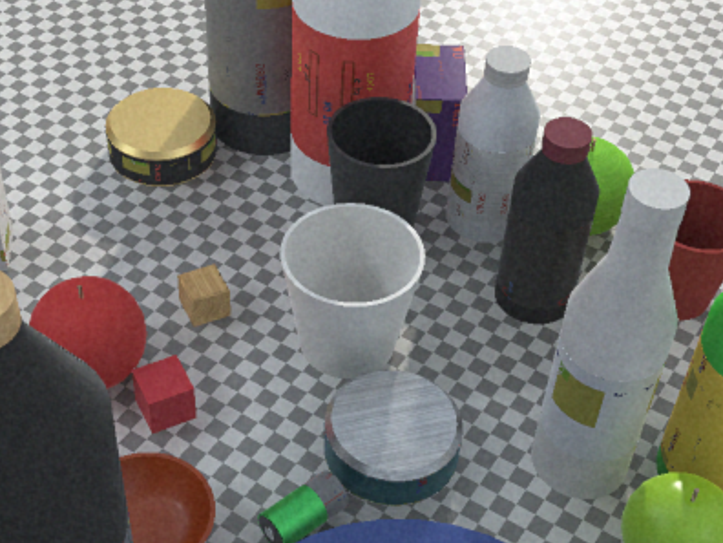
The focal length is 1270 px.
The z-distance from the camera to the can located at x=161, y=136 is 957 mm.
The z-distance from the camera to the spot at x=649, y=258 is 661 mm.
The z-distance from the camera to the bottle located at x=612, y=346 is 692 mm.
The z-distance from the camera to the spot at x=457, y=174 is 917 mm.
